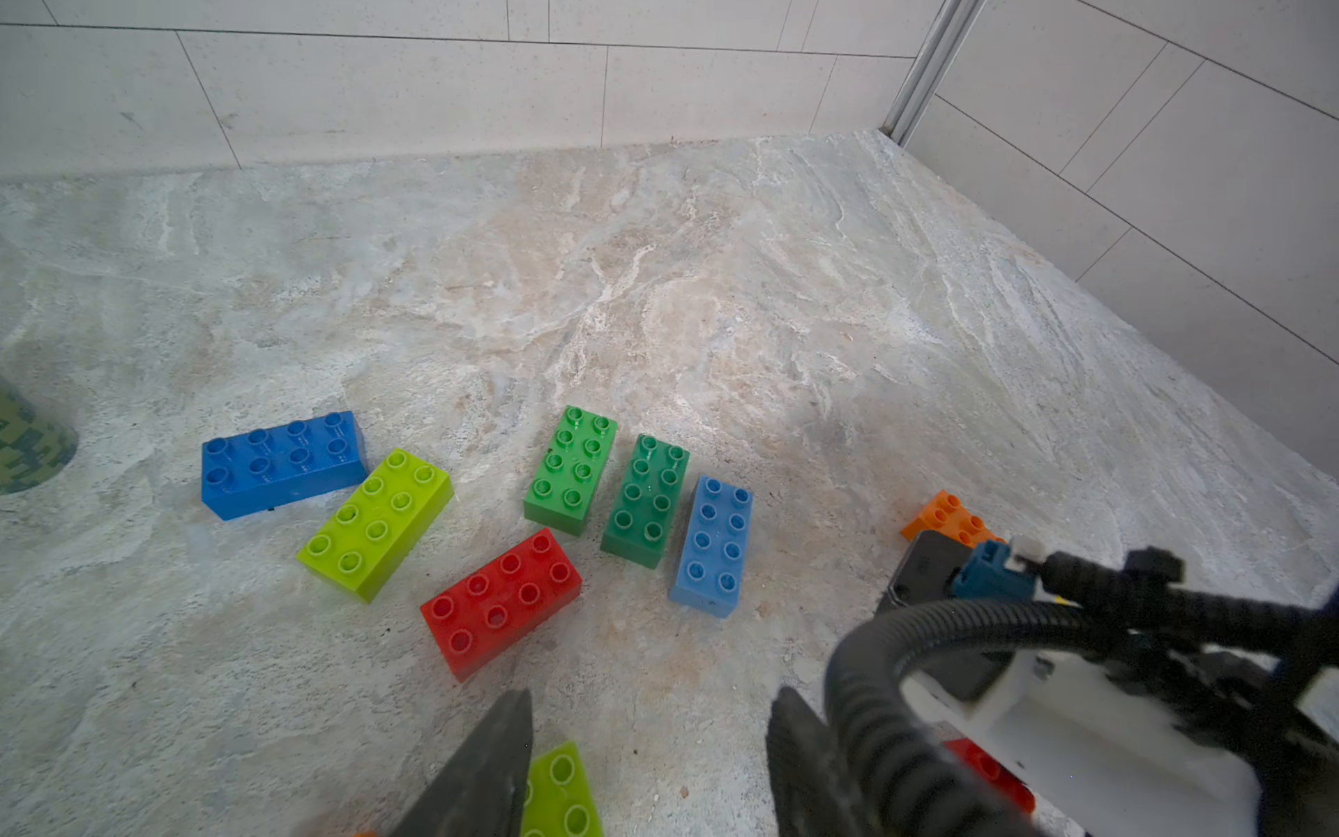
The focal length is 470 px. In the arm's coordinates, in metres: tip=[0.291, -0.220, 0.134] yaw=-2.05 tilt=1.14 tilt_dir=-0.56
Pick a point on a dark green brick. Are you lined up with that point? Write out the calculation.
Dark green brick: pixel (634, 538)
Going straight down, the gripper lands at: (598, 766)
Gap right in the image ~ 0.010 m
Gap up in the image ~ 0.086 m
Image right, in the arm's axes = (cos(yaw), sin(yaw)) = (cos(-2.05), sin(-2.05)) = (-0.461, -0.887)
Image up, in the arm's axes = (-sin(yaw), cos(yaw)) = (0.887, -0.461)
Move = gap right * image right + gap up * image up = 0.010 * (-0.461, -0.887) + 0.086 * (0.887, -0.461) = (0.072, -0.049) m
Target = tip + move = (0.291, -0.220) + (0.072, -0.049) = (0.363, -0.269) m
Length of the move = sqrt(0.072**2 + (-0.049)**2) = 0.087 m
Lined up (within 0.02 m)? 0.087 >= 0.02, so no
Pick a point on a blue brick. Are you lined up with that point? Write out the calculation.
Blue brick: pixel (300, 460)
Going straight down, the gripper lands at: (598, 766)
Gap right in the image ~ -0.150 m
Gap up in the image ~ 0.109 m
Image right, in the arm's axes = (cos(yaw), sin(yaw)) = (cos(-2.05), sin(-2.05)) = (-0.461, -0.887)
Image up, in the arm's axes = (-sin(yaw), cos(yaw)) = (0.887, -0.461)
Move = gap right * image right + gap up * image up = -0.150 * (-0.461, -0.887) + 0.109 * (0.887, -0.461) = (0.166, 0.083) m
Target = tip + move = (0.291, -0.220) + (0.166, 0.083) = (0.457, -0.137) m
Length of the move = sqrt(0.166**2 + 0.083**2) = 0.186 m
Lined up (within 0.02 m)? 0.186 >= 0.02, so no
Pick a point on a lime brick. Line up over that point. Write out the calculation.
Lime brick: pixel (379, 524)
Going straight down, the gripper lands at: (598, 766)
Gap right in the image ~ -0.105 m
Gap up in the image ~ 0.082 m
Image right, in the arm's axes = (cos(yaw), sin(yaw)) = (cos(-2.05), sin(-2.05)) = (-0.461, -0.887)
Image up, in the arm's axes = (-sin(yaw), cos(yaw)) = (0.887, -0.461)
Move = gap right * image right + gap up * image up = -0.105 * (-0.461, -0.887) + 0.082 * (0.887, -0.461) = (0.121, 0.055) m
Target = tip + move = (0.291, -0.220) + (0.121, 0.055) = (0.412, -0.165) m
Length of the move = sqrt(0.121**2 + 0.055**2) = 0.133 m
Lined up already (within 0.02 m)? 0.133 >= 0.02, so no
